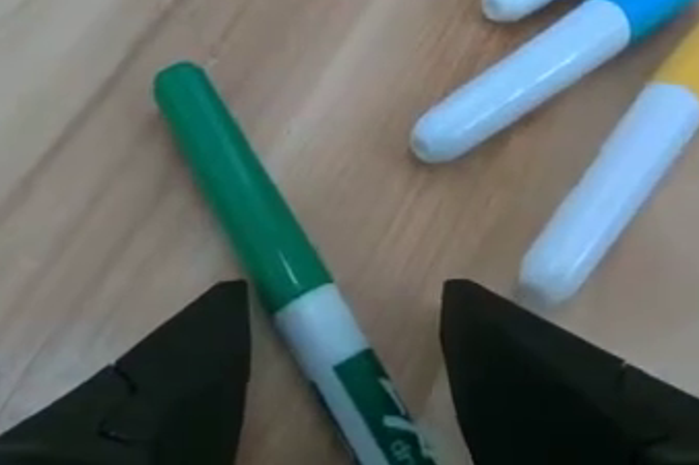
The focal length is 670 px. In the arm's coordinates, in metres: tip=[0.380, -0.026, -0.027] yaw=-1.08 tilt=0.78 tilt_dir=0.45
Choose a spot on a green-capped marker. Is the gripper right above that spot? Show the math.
Green-capped marker: pixel (267, 242)
Spot straight below the gripper: (349, 315)
Gap right in the image ≈ -0.013 m
Gap up in the image ≈ 0.005 m
Image right, in the arm's axes = (cos(yaw), sin(yaw)) = (cos(-1.08), sin(-1.08)) = (0.471, -0.882)
Image up, in the arm's axes = (-sin(yaw), cos(yaw)) = (0.882, 0.471)
Move = gap right × image right + gap up × image up = -0.013 × (0.471, -0.882) + 0.005 × (0.882, 0.471) = (-0.002, 0.014) m
Goal = tip + move = (0.380, -0.026) + (-0.002, 0.014) = (0.378, -0.012) m
Length of the move = √((-0.002)² + 0.014²) = 0.014 m
Lined up (within 0.02 m)? 0.014 < 0.02, so yes
